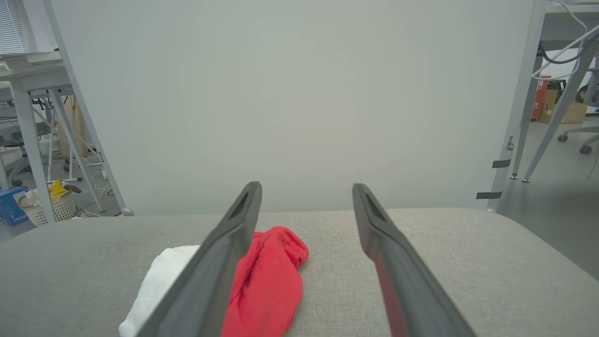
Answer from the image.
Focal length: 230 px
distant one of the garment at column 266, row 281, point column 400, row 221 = Point column 400, row 221
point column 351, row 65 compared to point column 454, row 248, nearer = Point column 454, row 248
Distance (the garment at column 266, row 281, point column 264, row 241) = 5.7cm
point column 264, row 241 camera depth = 29.2cm
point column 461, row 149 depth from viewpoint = 58.5cm
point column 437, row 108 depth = 55.4cm
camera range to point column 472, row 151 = 58.5cm
